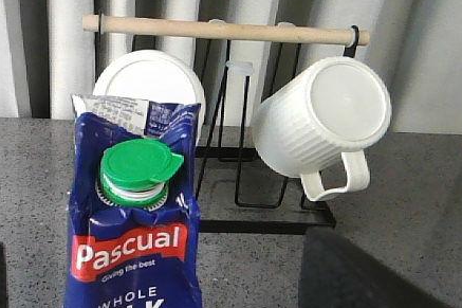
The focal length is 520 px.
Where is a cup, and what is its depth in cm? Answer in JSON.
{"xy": [320, 122], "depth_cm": 38.6}
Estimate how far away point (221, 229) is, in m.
0.474
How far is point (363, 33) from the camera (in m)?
0.451
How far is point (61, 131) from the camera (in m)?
0.610
